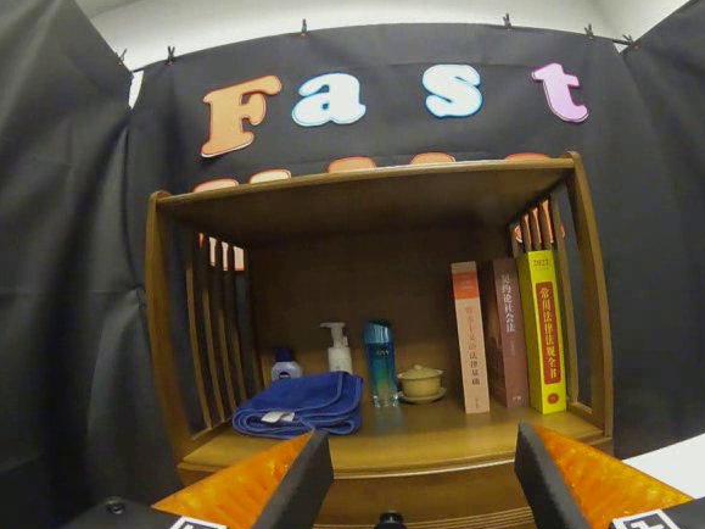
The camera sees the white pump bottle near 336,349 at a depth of 86.2 cm.
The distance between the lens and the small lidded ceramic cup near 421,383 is 77.5 cm.
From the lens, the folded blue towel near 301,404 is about 64.8 cm away.
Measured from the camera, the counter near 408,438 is 57.1 cm away.
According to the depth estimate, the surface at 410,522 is 43.0 cm from the camera.
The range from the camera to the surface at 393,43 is 157.7 cm.
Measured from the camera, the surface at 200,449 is 55.5 cm away.
